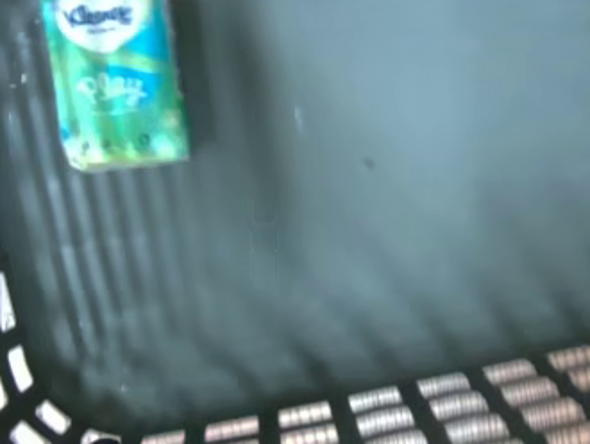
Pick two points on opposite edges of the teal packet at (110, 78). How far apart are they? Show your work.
Physical size ≈ 5.2 cm
Edge pixels: (54, 87), (176, 69)
Size in pixels = sqrt((176 - 54)^2 + (87 - 69)^2) = 123 px
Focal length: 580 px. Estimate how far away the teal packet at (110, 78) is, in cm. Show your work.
Depth = focal length * physical size / size in pixels = 580 * 5.2 / 123 = 24.5 cm
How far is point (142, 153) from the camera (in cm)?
25.8
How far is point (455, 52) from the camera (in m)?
0.302
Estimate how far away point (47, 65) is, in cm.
27.4
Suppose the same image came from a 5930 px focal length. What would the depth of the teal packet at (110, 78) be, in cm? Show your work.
Depth = focal length * physical size / size in pixels = 5930 * 5.2 / 123 = 250.7 cm
